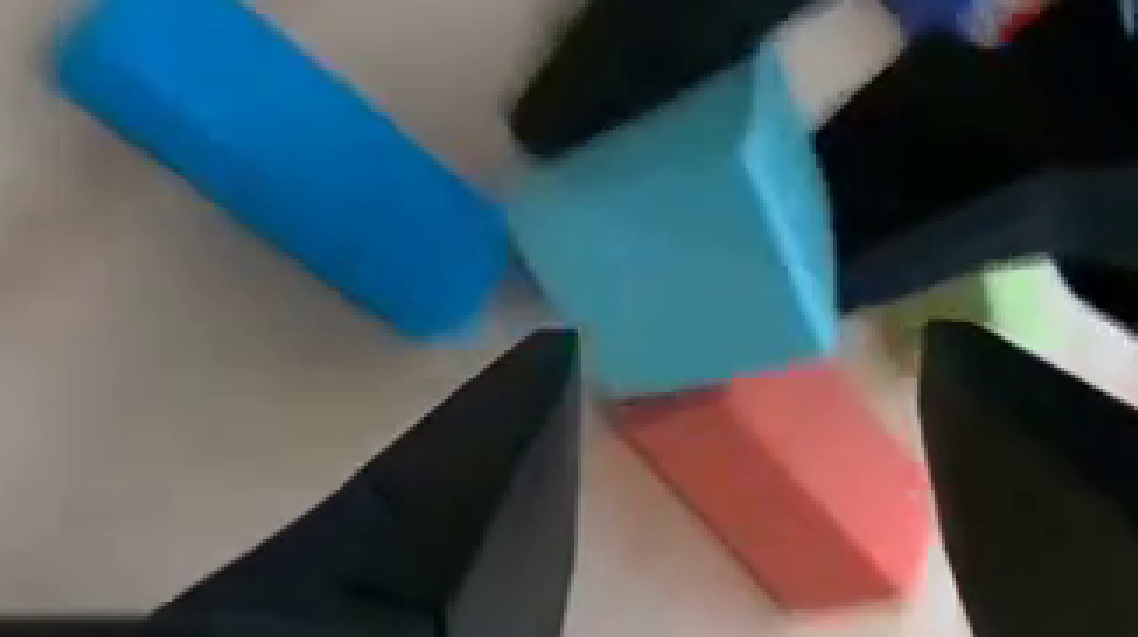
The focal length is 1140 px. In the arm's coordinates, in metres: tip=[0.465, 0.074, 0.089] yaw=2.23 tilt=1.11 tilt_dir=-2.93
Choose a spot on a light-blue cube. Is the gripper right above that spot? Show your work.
Light-blue cube: pixel (670, 222)
Spot straight below the gripper: (278, 557)
Gap right in the image ≈ -0.003 m
Gap up in the image ≈ 0.017 m
Image right, in the arm's axes = (cos(yaw), sin(yaw)) = (cos(2.23), sin(2.23)) = (-0.612, 0.790)
Image up, in the arm's axes = (-sin(yaw), cos(yaw)) = (-0.790, -0.612)
Move = gap right × image right + gap up × image up = -0.003 × (-0.612, 0.790) + 0.017 × (-0.790, -0.612) = (-0.012, -0.013) m
Goal = tip + move = (0.465, 0.074) + (-0.012, -0.013) = (0.453, 0.061) m
Length of the move = √((-0.012)² + (-0.013)²) = 0.018 m
Lined up (within 0.02 m)? 0.018 < 0.02, so yes
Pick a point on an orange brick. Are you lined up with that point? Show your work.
Orange brick: pixel (772, 446)
Spot straight below the gripper: (278, 557)
Gap right in the image ≈ 0.079 m
Gap up in the image ≈ 0.029 m
Image right, in the arm's axes = (cos(yaw), sin(yaw)) = (cos(2.23), sin(2.23)) = (-0.612, 0.790)
Image up, in the arm's axes = (-sin(yaw), cos(yaw)) = (-0.790, -0.612)
Move = gap right × image right + gap up × image up = 0.079 × (-0.612, 0.790) + 0.029 × (-0.790, -0.612) = (-0.071, 0.045) m
Goal = tip + move = (0.465, 0.074) + (-0.071, 0.045) = (0.394, 0.119) m
Length of the move = √((-0.071)² + 0.045²) = 0.084 m
Lined up (within 0.02 m)? 0.084 ≥ 0.02, so no
